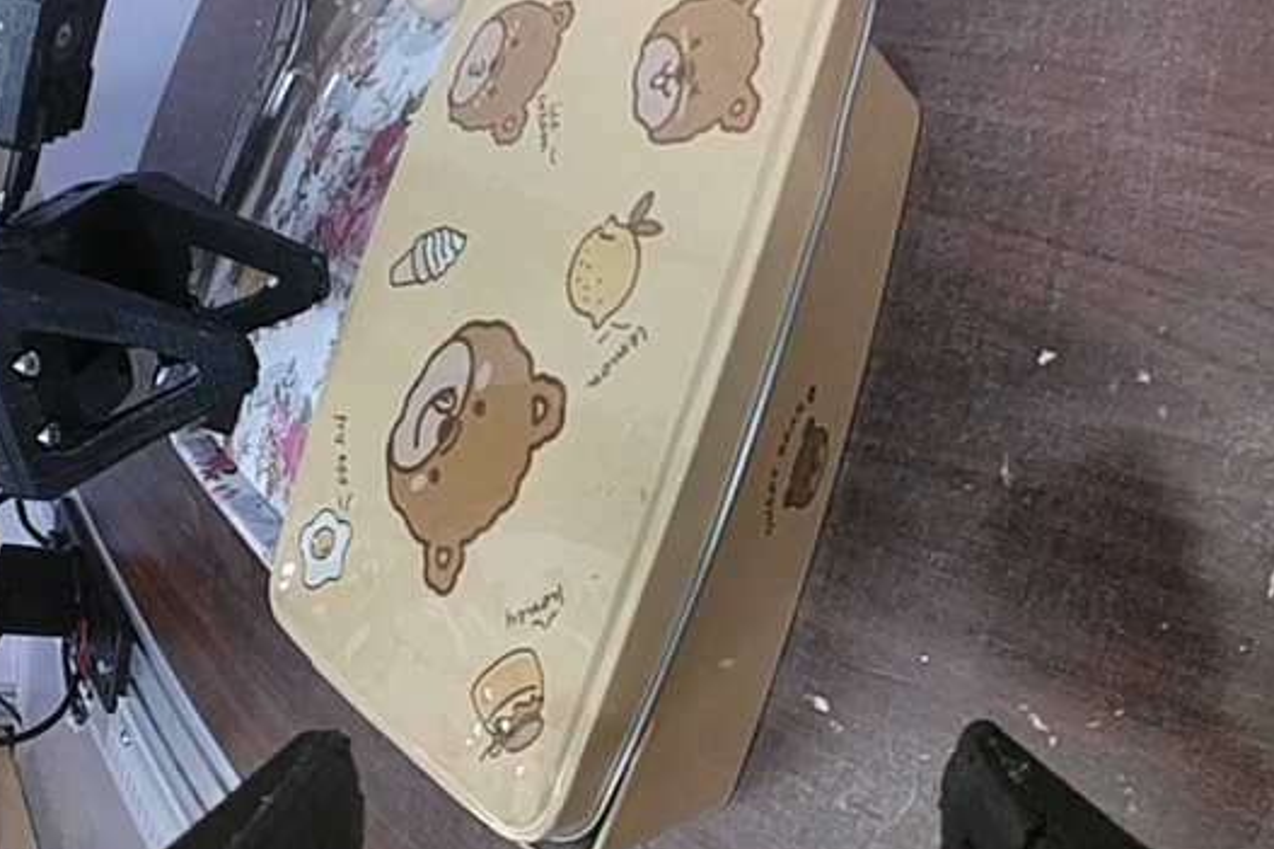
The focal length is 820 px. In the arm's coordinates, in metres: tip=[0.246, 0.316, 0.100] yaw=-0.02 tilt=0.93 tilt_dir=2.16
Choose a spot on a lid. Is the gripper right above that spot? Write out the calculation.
Lid: pixel (554, 364)
Going straight down, the gripper lands at: (901, 688)
Gap right in the image ~ -0.043 m
Gap up in the image ~ 0.068 m
Image right, in the arm's axes = (cos(yaw), sin(yaw)) = (cos(-0.02), sin(-0.02)) = (1.000, -0.020)
Image up, in the arm's axes = (-sin(yaw), cos(yaw)) = (0.020, 1.000)
Move = gap right * image right + gap up * image up = -0.043 * (1.000, -0.020) + 0.068 * (0.020, 1.000) = (-0.042, 0.069) m
Goal = tip + move = (0.246, 0.316) + (-0.042, 0.069) = (0.204, 0.385) m
Distance to move = sqrt((-0.042)**2 + 0.069**2) = 0.081 m
Lined up (within 0.02 m)? 0.081 >= 0.02, so no
